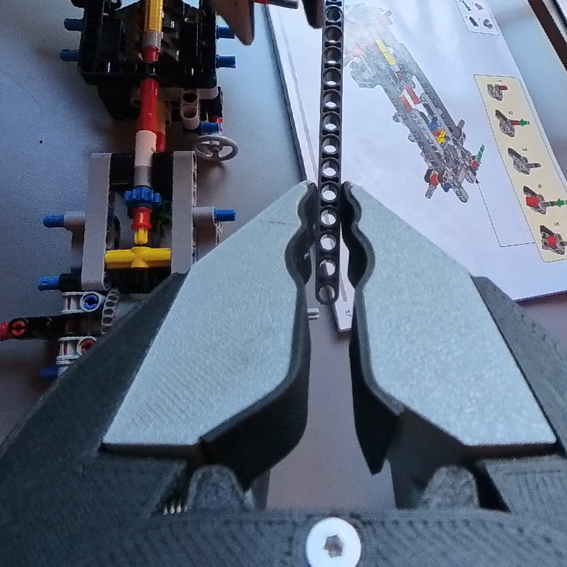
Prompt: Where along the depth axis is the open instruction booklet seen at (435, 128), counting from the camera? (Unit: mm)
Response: 285 mm

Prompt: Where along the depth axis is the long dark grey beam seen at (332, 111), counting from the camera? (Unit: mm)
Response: 145 mm

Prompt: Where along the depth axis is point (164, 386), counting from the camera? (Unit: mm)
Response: 76 mm

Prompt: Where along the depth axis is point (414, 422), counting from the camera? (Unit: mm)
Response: 68 mm

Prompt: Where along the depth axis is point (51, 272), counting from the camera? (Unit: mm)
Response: 211 mm

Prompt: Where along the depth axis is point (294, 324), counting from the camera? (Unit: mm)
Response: 85 mm

